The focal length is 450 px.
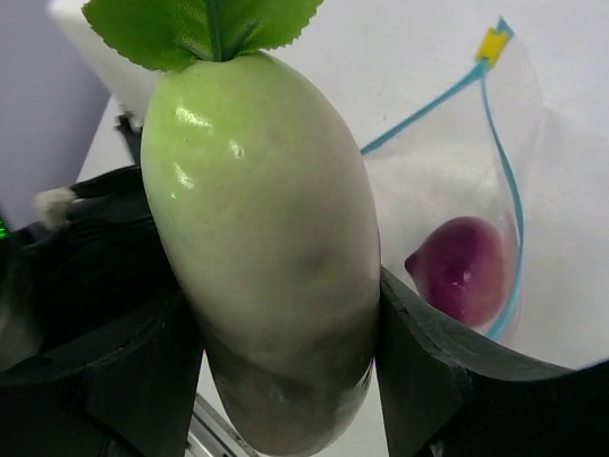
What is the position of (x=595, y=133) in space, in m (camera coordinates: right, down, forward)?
(0.207, -0.068, 0.313)

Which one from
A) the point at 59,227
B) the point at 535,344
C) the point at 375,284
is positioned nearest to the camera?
the point at 375,284

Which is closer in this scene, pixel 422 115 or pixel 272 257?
pixel 272 257

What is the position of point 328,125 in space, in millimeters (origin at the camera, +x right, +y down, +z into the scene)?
(5, -23, 100)

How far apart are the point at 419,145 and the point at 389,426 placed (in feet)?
0.97

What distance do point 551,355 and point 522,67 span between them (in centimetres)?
21.6

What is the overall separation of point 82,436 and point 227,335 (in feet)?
0.16

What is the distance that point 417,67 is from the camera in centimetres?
38.3

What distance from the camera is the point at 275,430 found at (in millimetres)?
127

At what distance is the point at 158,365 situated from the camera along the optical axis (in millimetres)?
95

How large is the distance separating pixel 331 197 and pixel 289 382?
0.05 metres

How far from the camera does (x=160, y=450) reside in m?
0.10

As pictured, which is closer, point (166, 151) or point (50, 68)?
point (166, 151)

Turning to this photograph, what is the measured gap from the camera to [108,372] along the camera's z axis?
72 mm

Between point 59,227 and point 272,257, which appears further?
point 59,227

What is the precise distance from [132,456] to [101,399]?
1.9 centimetres

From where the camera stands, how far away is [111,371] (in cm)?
7.3

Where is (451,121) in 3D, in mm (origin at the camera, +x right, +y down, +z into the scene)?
(121, -87, 364)

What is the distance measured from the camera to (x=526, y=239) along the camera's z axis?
329 millimetres

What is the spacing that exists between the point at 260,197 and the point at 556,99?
31.9 centimetres

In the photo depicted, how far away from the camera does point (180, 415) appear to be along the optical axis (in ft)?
0.37

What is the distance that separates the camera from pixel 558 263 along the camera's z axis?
12.52 inches

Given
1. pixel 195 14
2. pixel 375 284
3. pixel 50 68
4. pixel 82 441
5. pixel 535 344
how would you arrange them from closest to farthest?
1. pixel 82 441
2. pixel 195 14
3. pixel 375 284
4. pixel 535 344
5. pixel 50 68
